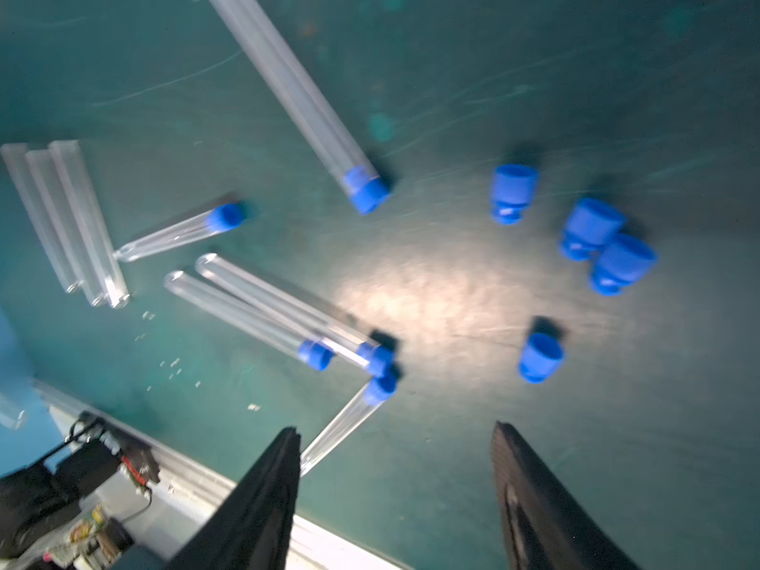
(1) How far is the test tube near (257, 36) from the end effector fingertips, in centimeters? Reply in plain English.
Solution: The test tube near (257, 36) is located 18.4 centimeters from the end effector's fingertips.
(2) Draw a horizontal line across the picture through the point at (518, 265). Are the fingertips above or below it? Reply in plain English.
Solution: In the picture, the fingertips are below the point at (518, 265).
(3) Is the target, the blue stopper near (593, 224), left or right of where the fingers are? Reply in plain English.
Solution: The side of the gripper that the blue stopper near (593, 224) is on is the right.
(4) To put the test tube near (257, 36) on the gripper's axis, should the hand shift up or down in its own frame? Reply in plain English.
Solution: In gripper coordinates, pointing straight at the test tube near (257, 36) requires the gripper to move up.
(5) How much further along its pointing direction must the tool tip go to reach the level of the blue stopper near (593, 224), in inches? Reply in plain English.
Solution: The approach depth from the fingertips to the blue stopper near (593, 224) is about 1.9 inches.
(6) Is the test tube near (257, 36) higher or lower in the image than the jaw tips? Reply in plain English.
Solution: The test tube near (257, 36) is higher in the image.
